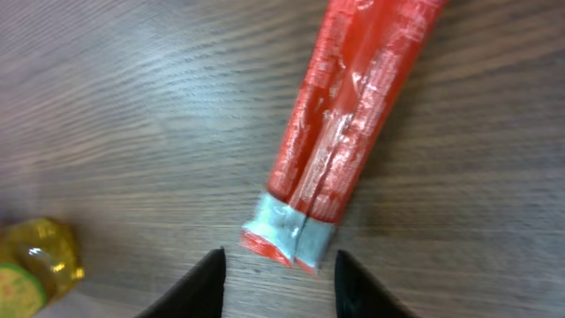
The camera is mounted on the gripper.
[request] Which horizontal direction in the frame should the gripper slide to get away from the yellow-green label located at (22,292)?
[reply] right
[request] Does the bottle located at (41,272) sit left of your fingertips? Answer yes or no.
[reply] yes
